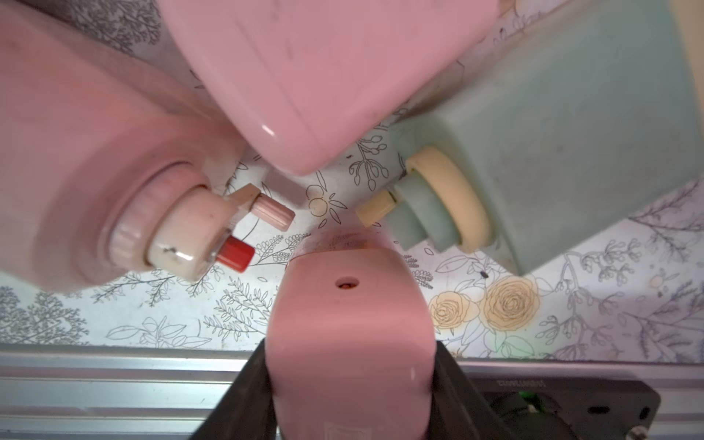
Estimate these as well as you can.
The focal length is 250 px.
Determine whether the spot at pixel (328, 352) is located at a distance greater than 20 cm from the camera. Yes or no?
No.
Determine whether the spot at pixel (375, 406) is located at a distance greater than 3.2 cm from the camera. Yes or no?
Yes.
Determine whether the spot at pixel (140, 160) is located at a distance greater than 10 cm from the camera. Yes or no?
No.
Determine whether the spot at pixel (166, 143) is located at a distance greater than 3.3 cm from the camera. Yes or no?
Yes.
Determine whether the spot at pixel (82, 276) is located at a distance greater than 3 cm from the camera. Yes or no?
Yes.
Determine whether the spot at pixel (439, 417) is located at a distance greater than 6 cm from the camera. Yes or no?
Yes.
